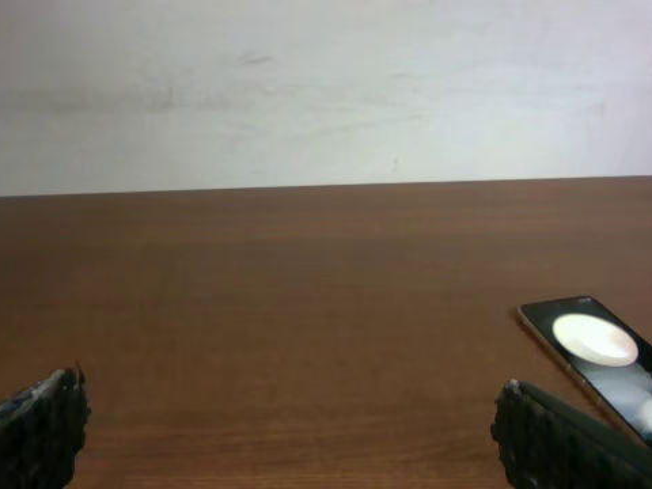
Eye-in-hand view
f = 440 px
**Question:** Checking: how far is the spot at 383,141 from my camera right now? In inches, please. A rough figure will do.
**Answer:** Approx. 24 in

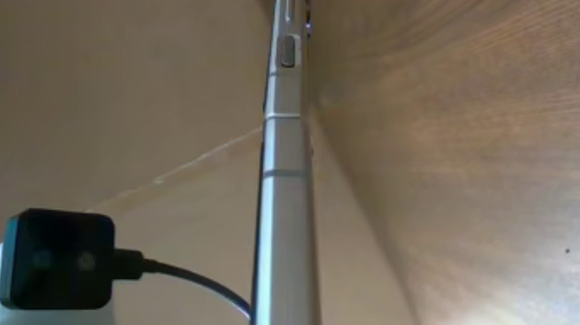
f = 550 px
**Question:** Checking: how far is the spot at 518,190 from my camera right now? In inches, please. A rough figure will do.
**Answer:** Approx. 15 in

